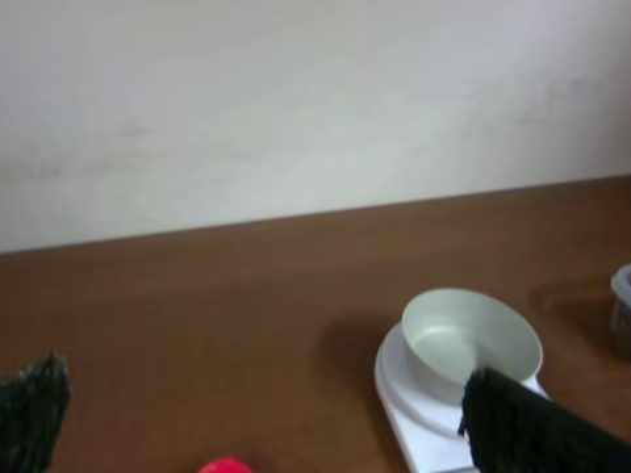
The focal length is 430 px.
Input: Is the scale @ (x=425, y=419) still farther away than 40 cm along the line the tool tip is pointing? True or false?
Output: False
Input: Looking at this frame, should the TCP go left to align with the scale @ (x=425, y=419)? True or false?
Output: False
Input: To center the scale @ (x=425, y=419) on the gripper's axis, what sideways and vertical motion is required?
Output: 13.6 cm to the right and 23.9 cm down
